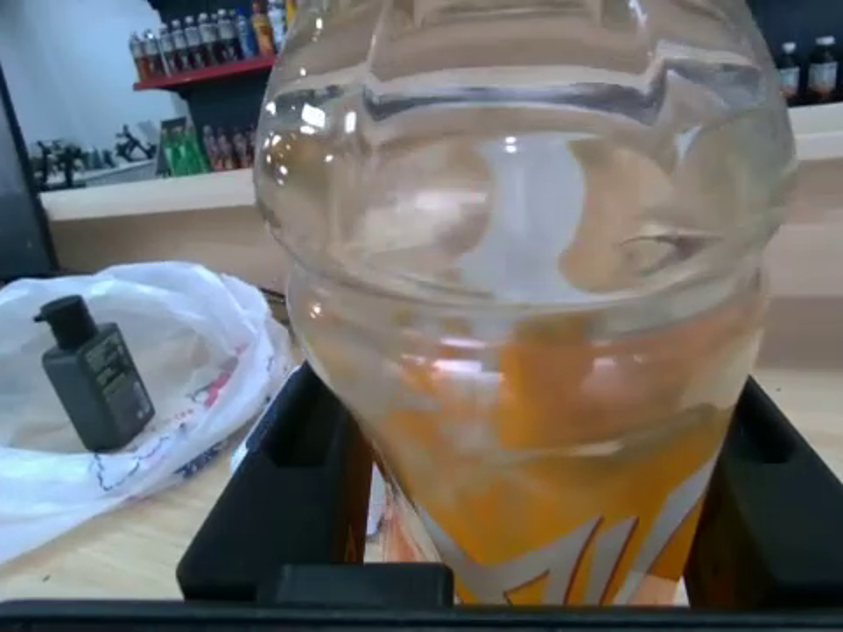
### depth from camera for the white shopping bag located at 7,481
(A) 438mm
(B) 626mm
(A) 438mm

### Work out how far the dark pump bottle located at 90,366 is from the white shopping bag located at 7,481.
(A) 65mm
(B) 170mm
(C) 105mm
(C) 105mm

### Report the longest visible dimension of the dark pump bottle located at 90,366.
(A) 77mm
(B) 255mm
(C) 140mm
(C) 140mm

